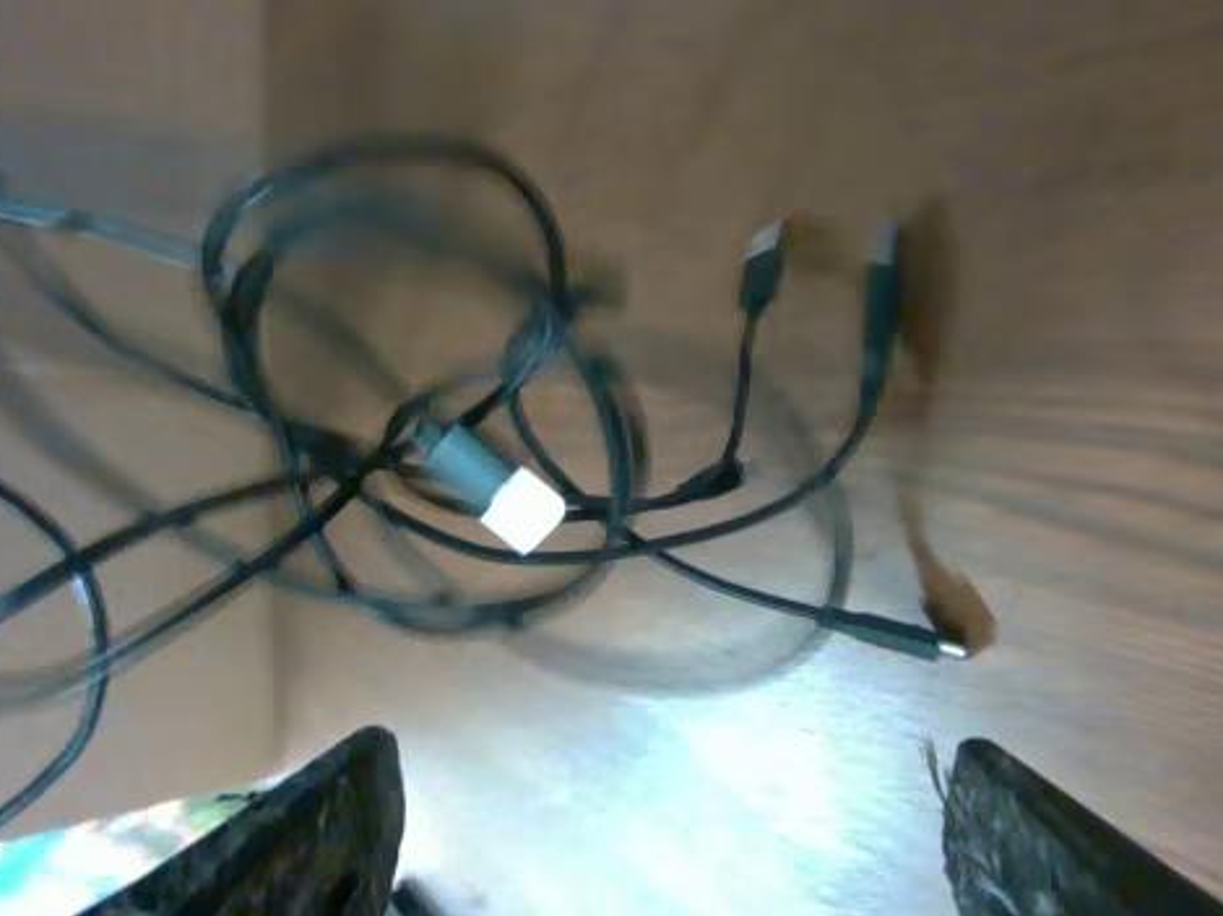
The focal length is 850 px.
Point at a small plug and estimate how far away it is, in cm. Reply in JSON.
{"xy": [761, 271], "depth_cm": 28.5}
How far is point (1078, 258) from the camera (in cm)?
20.3
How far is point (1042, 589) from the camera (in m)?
0.214
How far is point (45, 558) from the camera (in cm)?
73.0
